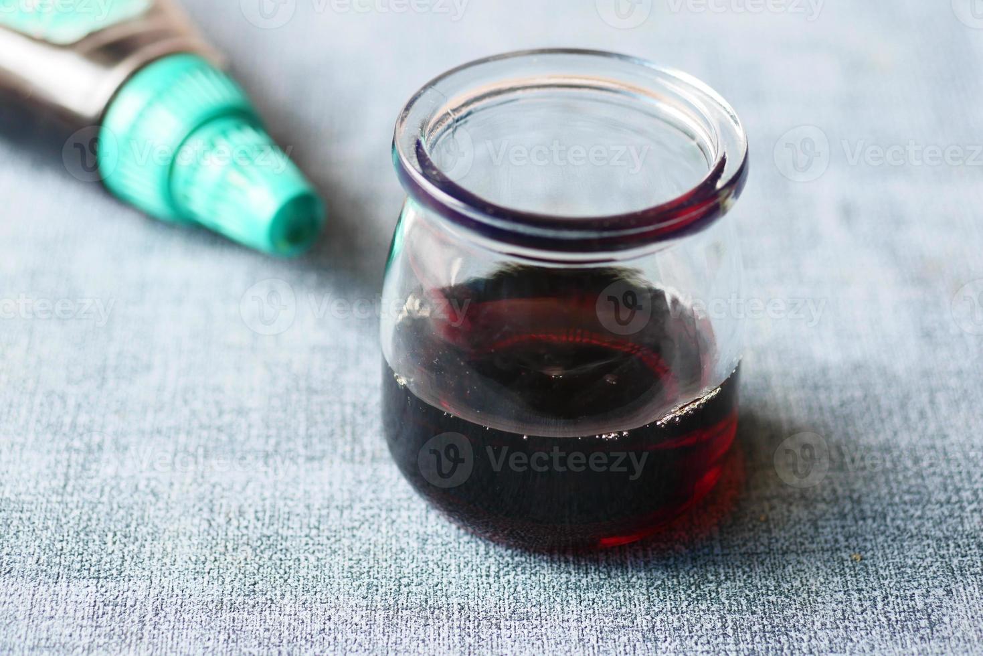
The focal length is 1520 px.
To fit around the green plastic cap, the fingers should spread 2.6 centimeters.
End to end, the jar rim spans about 4.7 centimeters.
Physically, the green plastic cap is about 4.3 centimeters in length.
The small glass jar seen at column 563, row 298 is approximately 5.0 centimeters in width.
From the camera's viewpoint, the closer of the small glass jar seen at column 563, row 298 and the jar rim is the jar rim.
